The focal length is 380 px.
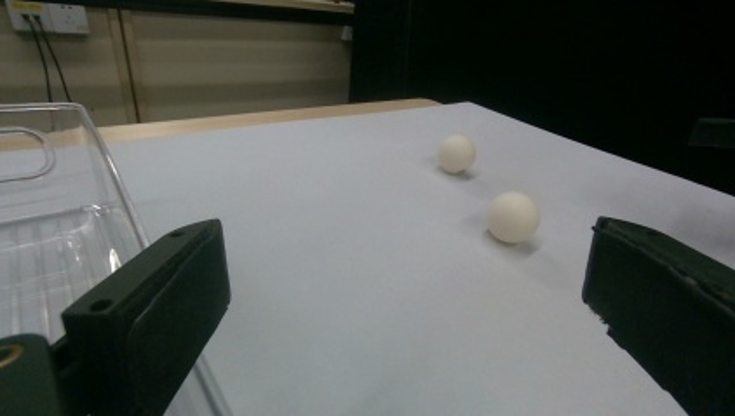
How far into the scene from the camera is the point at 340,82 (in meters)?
1.859

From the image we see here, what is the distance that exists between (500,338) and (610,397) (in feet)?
0.188

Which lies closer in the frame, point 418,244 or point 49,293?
point 49,293

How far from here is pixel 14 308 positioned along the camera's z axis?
0.607 ft

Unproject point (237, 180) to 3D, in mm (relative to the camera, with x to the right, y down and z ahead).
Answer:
(-112, -24, 326)

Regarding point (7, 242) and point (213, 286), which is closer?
point (213, 286)

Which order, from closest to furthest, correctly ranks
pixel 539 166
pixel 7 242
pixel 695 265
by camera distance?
pixel 695 265 < pixel 7 242 < pixel 539 166

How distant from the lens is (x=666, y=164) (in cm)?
78.7

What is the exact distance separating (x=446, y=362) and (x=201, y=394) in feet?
0.380

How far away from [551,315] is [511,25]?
1.032m

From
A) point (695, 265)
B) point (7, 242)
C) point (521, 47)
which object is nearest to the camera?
point (695, 265)

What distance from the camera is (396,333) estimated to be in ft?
0.675

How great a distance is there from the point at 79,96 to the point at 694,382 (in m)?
1.576

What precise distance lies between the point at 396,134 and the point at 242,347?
0.358 m

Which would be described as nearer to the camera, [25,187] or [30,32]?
[25,187]

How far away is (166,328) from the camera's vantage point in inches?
2.47

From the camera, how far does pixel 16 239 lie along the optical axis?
0.742 feet

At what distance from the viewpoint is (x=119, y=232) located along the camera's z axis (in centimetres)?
24.6

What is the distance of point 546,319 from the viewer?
0.231 meters

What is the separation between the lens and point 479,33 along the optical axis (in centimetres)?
113.5

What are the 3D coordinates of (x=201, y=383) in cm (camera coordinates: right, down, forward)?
(-7.1, 7.5, 16.0)

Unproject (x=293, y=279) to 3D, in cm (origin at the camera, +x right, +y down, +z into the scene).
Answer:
(-4.5, 4.4, 23.1)

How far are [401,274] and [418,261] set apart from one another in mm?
20
